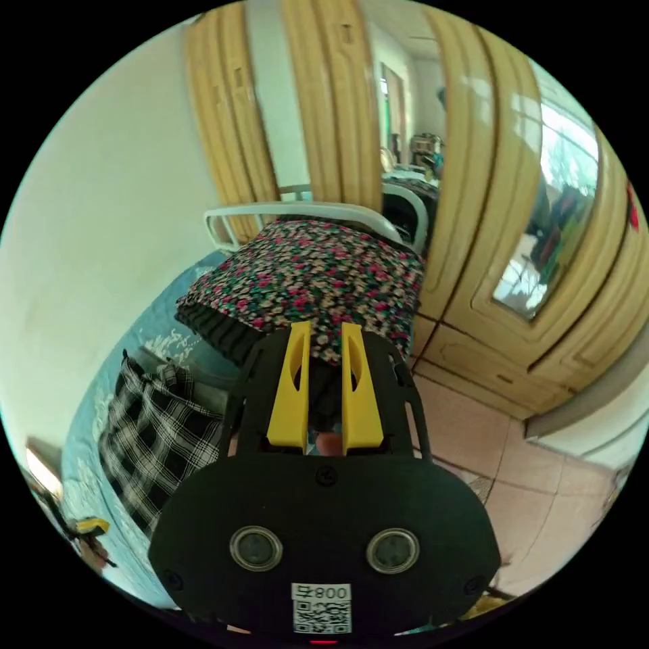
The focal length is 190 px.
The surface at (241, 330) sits 41 centimeters from the camera.
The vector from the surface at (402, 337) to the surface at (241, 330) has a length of 36 centimeters.
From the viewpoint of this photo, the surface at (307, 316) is 41 centimeters away.
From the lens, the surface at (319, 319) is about 41 centimeters away.
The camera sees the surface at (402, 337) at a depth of 37 centimeters.
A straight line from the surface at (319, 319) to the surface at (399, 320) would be 17 centimeters long.
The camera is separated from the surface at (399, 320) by 38 centimeters.
